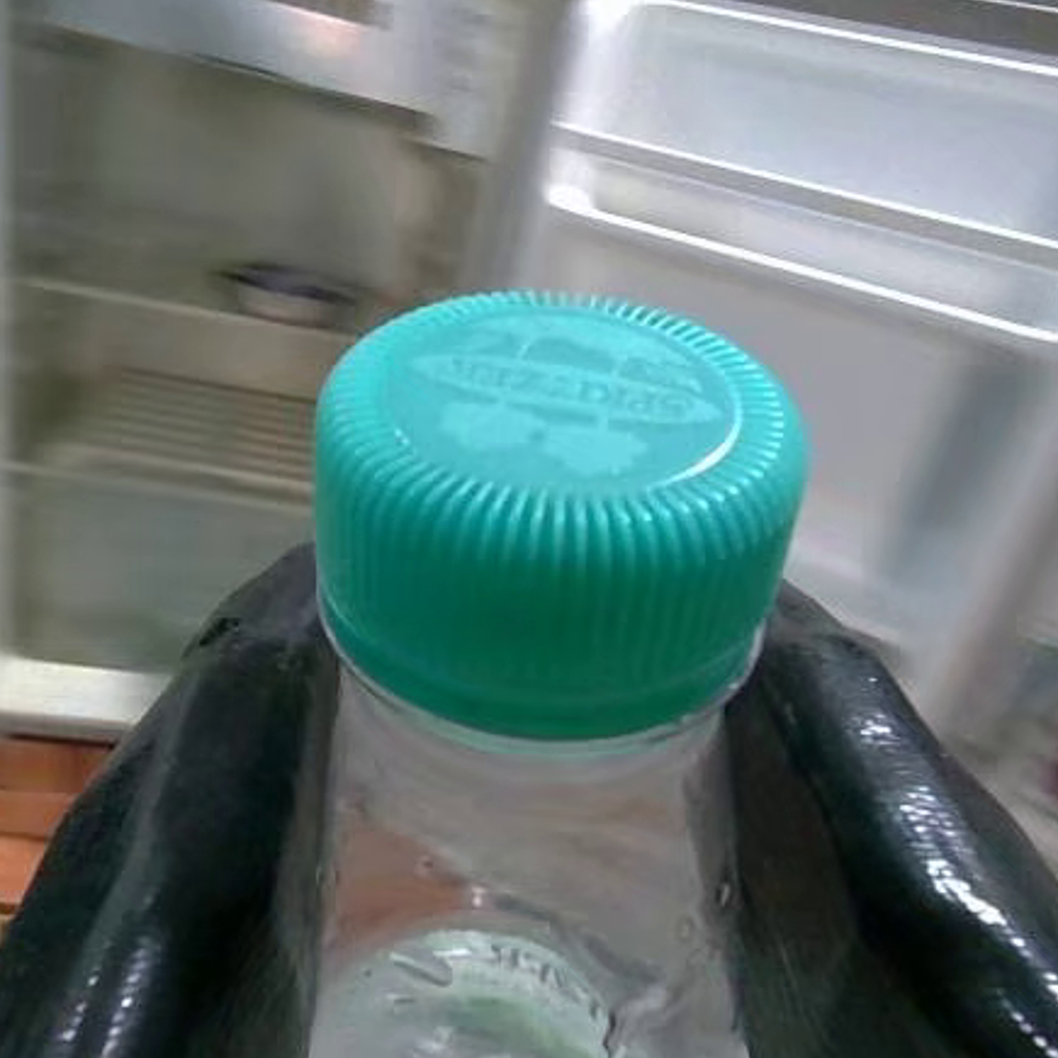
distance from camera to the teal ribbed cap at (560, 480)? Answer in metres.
0.060 m.
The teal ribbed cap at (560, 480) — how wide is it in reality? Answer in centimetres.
3.1 cm.
